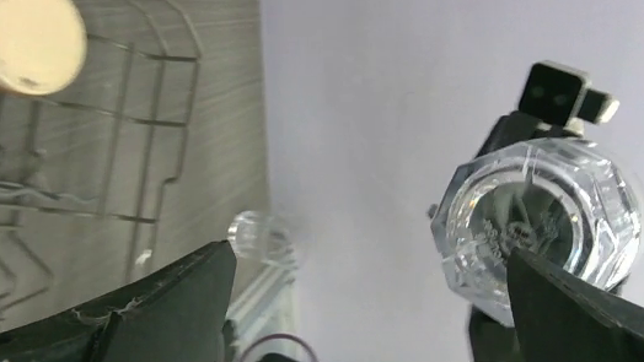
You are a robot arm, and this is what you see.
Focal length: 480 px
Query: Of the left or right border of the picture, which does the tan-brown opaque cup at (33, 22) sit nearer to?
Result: left
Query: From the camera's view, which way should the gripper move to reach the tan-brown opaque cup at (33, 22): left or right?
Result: left
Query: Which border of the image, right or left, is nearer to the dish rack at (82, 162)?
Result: left
